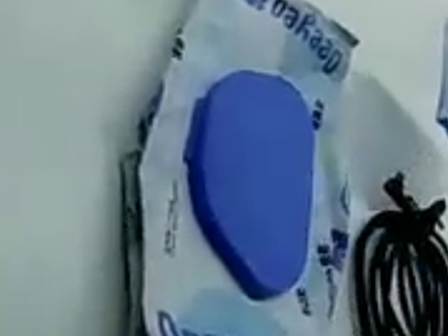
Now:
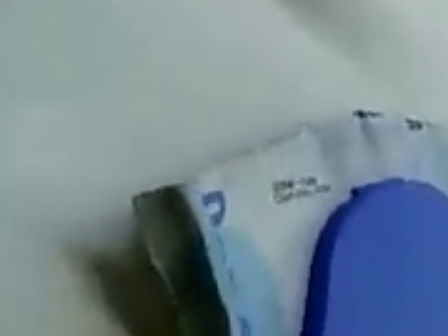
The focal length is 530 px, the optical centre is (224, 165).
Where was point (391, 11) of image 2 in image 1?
out of view
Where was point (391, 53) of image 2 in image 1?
out of view
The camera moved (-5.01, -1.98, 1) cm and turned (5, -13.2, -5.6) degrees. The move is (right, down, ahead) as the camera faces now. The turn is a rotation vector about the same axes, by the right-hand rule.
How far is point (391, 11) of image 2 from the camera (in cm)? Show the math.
Match in image 1: out of view, so can't triangulate
Estimated depth ~ 25.3 cm
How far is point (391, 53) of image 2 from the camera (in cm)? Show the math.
Match in image 1: out of view, so can't triangulate
Estimated depth ~ 24.0 cm
